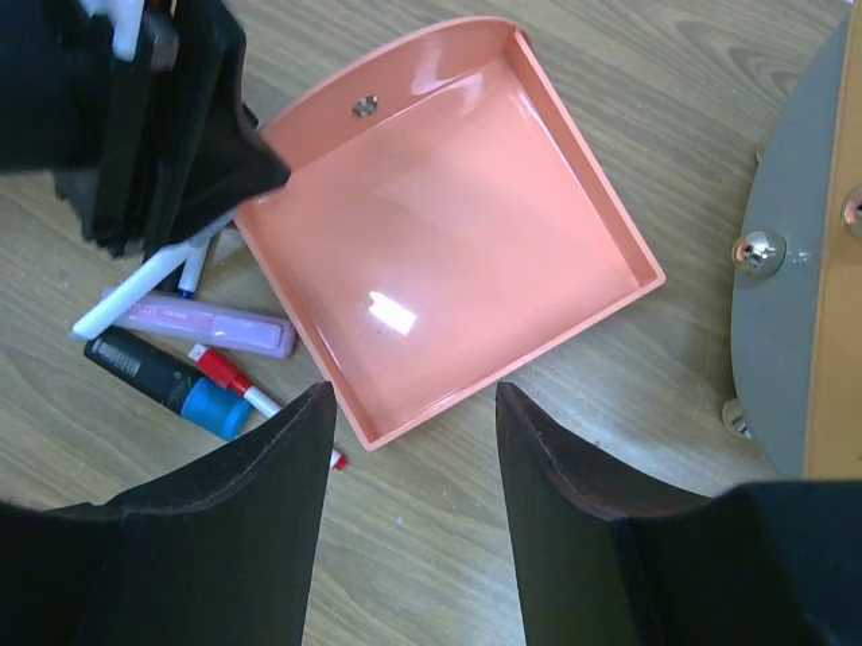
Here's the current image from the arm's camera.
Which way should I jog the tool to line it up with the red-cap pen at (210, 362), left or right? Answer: left
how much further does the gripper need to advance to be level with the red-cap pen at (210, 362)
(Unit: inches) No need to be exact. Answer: approx. 4 in
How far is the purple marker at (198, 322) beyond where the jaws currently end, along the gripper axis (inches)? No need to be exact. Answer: approx. 5 in
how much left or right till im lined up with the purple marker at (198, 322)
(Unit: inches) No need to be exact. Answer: left: 5 in
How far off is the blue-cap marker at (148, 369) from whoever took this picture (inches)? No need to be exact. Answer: approx. 12 in
